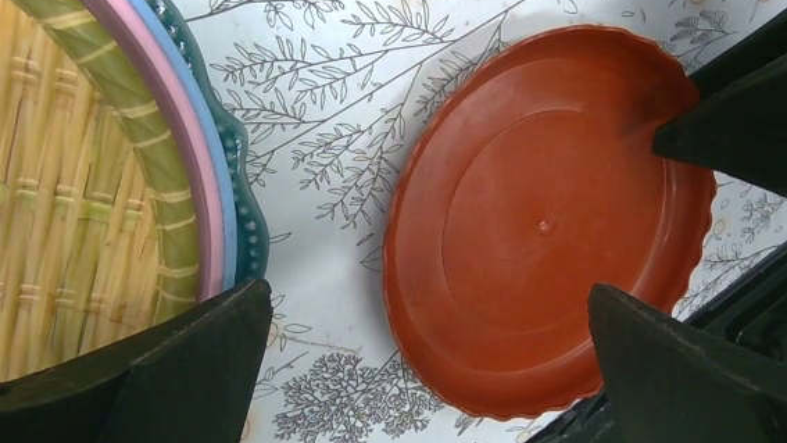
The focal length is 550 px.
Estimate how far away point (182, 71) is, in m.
0.127
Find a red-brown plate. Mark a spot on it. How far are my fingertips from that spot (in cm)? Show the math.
Where the fingertips would meet: at (428, 294), depth ≈ 14.9 cm
Red-brown plate: at (535, 196), depth ≈ 24.0 cm
Forward = object depth − fingertip depth = 24.0 − 14.9 = 9.1 cm
Right of the fingertips ≈ 4.6 cm
Down from the fingertips ≈ -3.2 cm
Total distance = √(forward² + right² + down²) = √(9.1² + 4.6² + (-3.2)²) = 10.7 cm
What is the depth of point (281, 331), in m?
0.206
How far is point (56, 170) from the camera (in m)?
0.126
